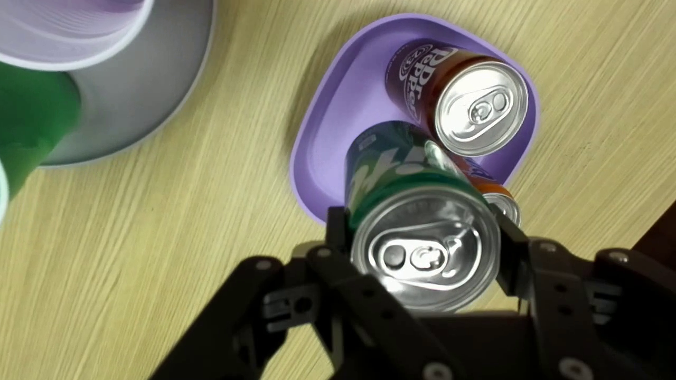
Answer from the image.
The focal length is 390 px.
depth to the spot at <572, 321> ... 3.4 inches
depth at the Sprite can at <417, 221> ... 5.5 inches
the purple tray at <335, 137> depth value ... 12.6 inches
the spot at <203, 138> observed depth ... 12.2 inches
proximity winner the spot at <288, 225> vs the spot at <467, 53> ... the spot at <467, 53>
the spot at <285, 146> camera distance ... 12.7 inches
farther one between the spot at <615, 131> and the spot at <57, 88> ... the spot at <615, 131>
